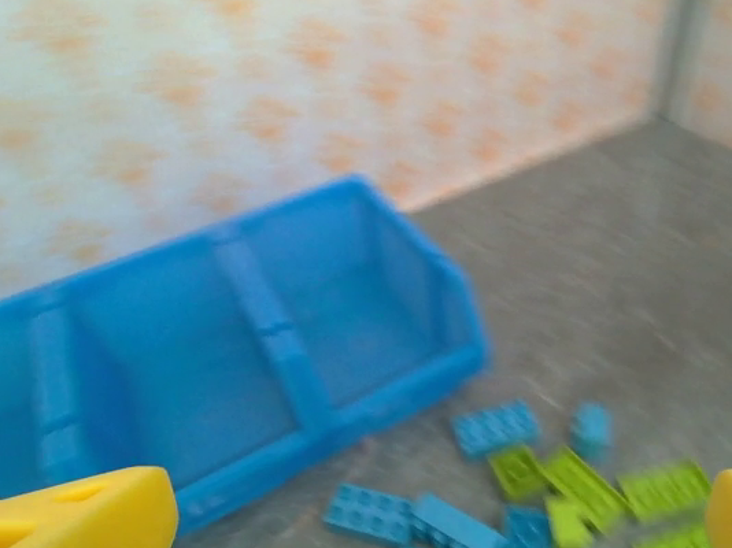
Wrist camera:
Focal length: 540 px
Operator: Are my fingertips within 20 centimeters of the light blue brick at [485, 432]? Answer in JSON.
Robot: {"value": false}
